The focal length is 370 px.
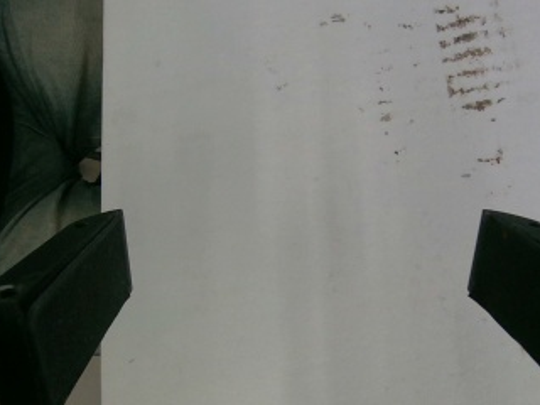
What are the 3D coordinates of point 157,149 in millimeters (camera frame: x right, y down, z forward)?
(-73, -35, 237)

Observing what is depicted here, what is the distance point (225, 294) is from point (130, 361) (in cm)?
6.9

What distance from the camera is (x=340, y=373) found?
0.20 metres

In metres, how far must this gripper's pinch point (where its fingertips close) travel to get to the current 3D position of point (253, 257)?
0.11

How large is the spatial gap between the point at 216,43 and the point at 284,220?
0.13 m

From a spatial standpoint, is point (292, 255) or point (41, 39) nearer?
point (292, 255)

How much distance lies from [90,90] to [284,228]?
0.33m

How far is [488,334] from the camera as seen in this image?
0.20m

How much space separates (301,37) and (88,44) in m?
0.28

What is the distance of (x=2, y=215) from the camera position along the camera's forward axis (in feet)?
1.15

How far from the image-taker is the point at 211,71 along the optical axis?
0.795 feet

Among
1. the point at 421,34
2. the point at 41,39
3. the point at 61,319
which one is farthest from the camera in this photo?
the point at 41,39

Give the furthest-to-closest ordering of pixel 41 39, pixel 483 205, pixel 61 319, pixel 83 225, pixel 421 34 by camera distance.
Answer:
pixel 41 39
pixel 421 34
pixel 483 205
pixel 83 225
pixel 61 319

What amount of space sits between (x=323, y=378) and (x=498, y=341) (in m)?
0.10

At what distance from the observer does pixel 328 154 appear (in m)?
0.23

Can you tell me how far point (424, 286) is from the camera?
0.21 metres

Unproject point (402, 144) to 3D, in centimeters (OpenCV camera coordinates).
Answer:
(8.0, -3.5, 22.1)

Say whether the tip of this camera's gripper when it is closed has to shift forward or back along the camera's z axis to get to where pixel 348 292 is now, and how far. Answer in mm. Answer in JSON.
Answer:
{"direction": "forward", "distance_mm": 98}

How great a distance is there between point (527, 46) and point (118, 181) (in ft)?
0.88

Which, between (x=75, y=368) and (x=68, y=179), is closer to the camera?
(x=75, y=368)

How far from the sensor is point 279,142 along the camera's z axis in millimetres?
230

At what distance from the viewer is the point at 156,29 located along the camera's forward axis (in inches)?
9.91

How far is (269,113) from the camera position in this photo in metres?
0.23

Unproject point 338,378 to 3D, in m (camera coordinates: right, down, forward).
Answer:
(0.038, 0.098, 0.203)

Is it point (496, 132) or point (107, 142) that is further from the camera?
point (107, 142)

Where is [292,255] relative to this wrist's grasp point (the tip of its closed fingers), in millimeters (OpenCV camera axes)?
(6, 25, 105)

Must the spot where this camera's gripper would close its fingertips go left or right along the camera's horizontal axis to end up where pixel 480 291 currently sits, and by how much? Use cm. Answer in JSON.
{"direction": "right", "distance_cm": 4.7}
